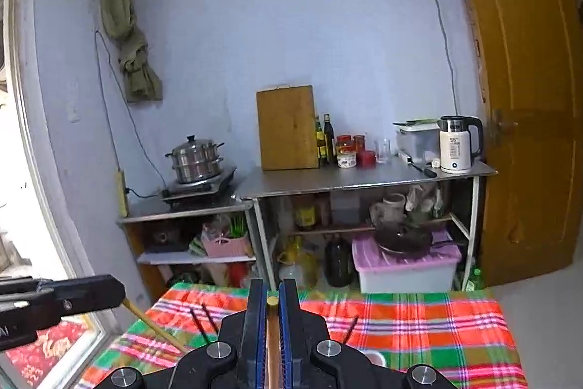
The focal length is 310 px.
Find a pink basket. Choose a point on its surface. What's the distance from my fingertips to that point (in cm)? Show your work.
Where the fingertips would meet: pixel (271, 296), depth ≈ 12.9 cm
Pink basket: pixel (222, 247), depth ≈ 142.5 cm
Forward = object depth − fingertip depth = 142.5 − 12.9 = 129.6 cm
Right of the fingertips ≈ -21.8 cm
Down from the fingertips ≈ 12.9 cm
Total distance = √(forward² + right² + down²) = √(129.6² + (-21.8)² + 12.9²) = 132.1 cm
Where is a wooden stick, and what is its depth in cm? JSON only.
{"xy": [272, 305], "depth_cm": 10.9}
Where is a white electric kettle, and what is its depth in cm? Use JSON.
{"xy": [457, 157], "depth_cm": 109.7}
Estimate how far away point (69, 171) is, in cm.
117.2
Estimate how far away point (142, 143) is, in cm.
177.0
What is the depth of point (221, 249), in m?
1.43
